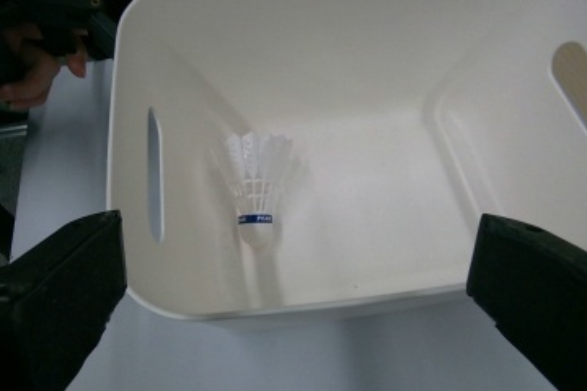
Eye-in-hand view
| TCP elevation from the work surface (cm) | 16.7 |
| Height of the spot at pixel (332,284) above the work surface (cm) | 0.0 |
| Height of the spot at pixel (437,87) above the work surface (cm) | 2.8 |
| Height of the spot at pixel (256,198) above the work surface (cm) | 1.8 |
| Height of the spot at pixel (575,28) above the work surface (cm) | 11.2 |
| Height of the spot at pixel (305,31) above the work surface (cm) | 9.7 |
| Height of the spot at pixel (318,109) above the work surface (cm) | 2.1 |
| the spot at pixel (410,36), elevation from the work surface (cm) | 7.9 |
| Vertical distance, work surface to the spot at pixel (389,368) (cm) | 0.0 |
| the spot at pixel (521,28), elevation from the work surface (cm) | 9.3 |
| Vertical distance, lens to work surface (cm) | 27.3 |
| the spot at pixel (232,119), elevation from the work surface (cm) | 2.5 |
